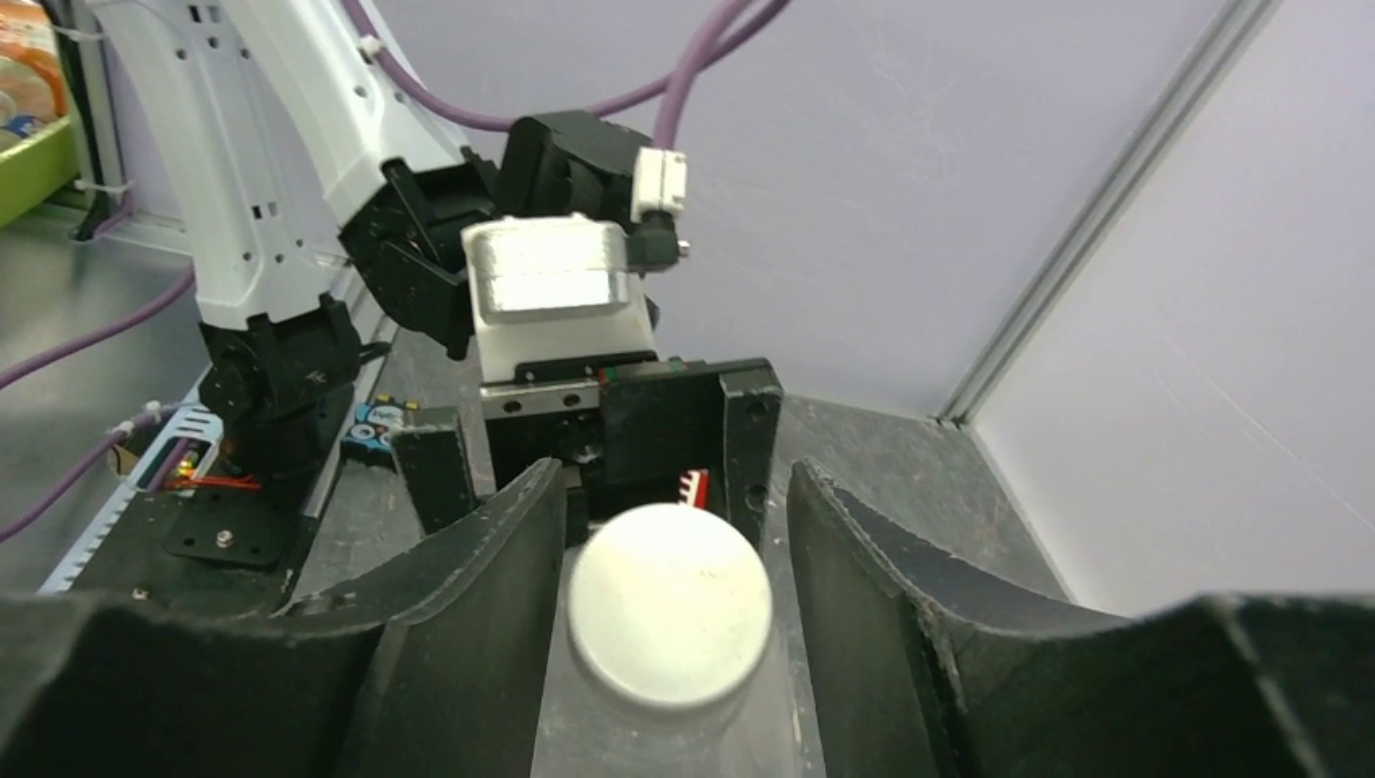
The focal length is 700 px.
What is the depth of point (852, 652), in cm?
9.4
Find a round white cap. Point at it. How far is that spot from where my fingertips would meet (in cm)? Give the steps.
Where the fingertips would meet: pixel (676, 470), depth ≈ 15.0 cm
Round white cap: pixel (670, 598), depth ≈ 12.9 cm
Forward = object depth − fingertip depth = 12.9 − 15.0 = -2.1 cm
Right of the fingertips ≈ -0.1 cm
Down from the fingertips ≈ 2.2 cm
Straight-line distance = √(forward² + right² + down²) = √((-2.1)² + (-0.1)² + 2.2²) = 3.0 cm
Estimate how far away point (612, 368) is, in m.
0.239
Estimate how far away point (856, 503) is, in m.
0.114
